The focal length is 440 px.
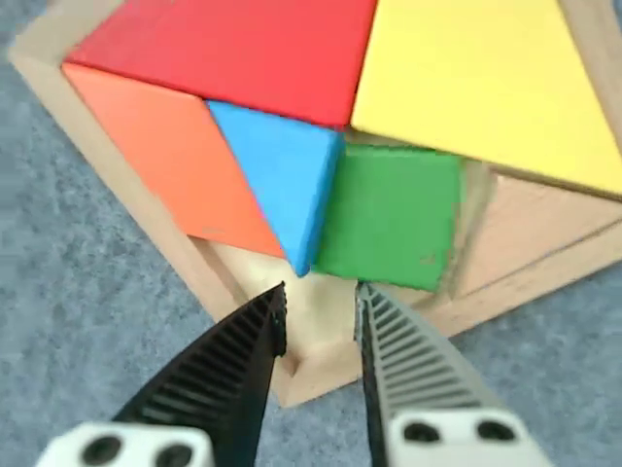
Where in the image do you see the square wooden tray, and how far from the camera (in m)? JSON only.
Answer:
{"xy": [321, 374], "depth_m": 0.130}

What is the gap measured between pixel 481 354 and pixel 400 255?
46mm

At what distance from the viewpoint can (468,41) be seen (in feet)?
0.311

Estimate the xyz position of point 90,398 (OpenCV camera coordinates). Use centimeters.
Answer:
(-7.7, 5.8, 15.4)

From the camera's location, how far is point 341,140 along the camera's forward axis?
4.14 inches

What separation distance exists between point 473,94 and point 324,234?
4.8 centimetres

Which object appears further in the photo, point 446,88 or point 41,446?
point 41,446

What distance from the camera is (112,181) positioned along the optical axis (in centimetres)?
11.5

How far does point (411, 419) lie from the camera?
2.95 inches

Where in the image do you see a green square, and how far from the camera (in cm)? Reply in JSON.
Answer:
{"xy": [389, 215], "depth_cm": 10.9}

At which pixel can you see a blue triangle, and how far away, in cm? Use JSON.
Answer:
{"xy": [283, 165], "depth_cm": 10.7}

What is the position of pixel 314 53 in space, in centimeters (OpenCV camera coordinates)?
(0.1, -4.0, 9.9)

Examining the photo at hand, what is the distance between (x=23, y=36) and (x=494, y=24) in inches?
4.26

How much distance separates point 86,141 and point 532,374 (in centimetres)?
14.1

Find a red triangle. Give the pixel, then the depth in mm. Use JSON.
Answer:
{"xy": [234, 50], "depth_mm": 100}

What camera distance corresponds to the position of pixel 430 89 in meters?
0.099

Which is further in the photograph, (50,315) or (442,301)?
(50,315)

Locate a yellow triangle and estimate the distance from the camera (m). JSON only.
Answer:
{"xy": [486, 88], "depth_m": 0.098}

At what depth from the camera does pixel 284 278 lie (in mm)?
127

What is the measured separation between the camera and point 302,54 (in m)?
0.099

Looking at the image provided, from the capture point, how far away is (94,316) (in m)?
0.142
